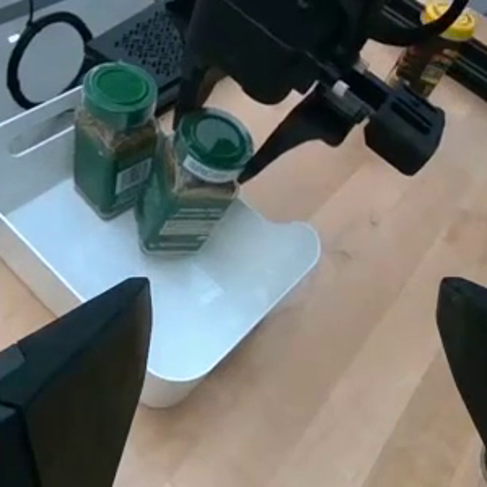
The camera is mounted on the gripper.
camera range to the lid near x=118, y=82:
32 centimetres
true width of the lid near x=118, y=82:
4 centimetres
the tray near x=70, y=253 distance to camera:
37 centimetres
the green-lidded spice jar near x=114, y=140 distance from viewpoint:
33 centimetres
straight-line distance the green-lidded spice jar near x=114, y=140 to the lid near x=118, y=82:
4 centimetres
